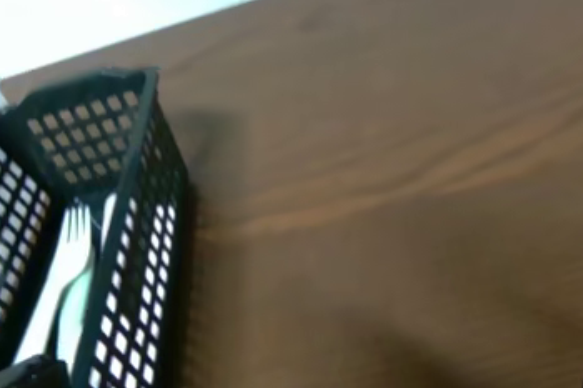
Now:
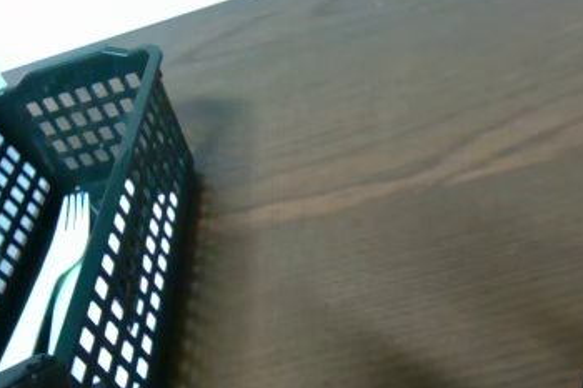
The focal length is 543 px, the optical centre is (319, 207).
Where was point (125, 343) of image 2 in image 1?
[133, 352]
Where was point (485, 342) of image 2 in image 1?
[463, 345]
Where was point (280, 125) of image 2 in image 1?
[271, 138]
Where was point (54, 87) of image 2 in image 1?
[54, 105]
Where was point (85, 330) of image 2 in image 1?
[99, 342]
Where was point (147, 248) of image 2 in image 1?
[149, 261]
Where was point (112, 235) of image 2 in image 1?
[119, 251]
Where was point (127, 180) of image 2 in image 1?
[130, 198]
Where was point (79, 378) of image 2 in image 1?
[94, 386]
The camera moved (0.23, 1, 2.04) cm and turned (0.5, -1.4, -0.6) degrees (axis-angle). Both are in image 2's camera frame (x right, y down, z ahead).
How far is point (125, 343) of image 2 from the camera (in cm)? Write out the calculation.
In image 1: (133, 352)
Lens distortion: small
Corrected for the turn = (133, 352) rotated by (-0.5, 1.4, 0.6) degrees = (146, 354)
Disparity in x = 146 − 125 = 21 px
Pixels from centre = 146 − 319 = -173 px
Depth = (focal length × move right − pixels from centre × move ahead) ÷ disparity = (543 × 0.23 − (-173) × 2.04) ÷ 21 = (124.89 − (-352.92)) ÷ 21 = 477.81 ÷ 21 = 22.8 cm
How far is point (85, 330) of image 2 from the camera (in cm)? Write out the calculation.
In image 1: (99, 342)
Lens distortion: small
Corrected for the turn = (99, 342) rotated by (-0.5, 1.4, 0.6) degrees = (112, 343)
Disparity in x = 112 − 85 = 27 px
Pixels from centre = 112 − 319 = -207 px
Depth = (focal length × move right − pixels from centre × move ahead) ÷ disparity = (543 × 0.23 − (-207) × 2.04) ÷ 27 = (124.89 − (-422.28)) ÷ 27 = 547.17 ÷ 27 = 20.3 cm
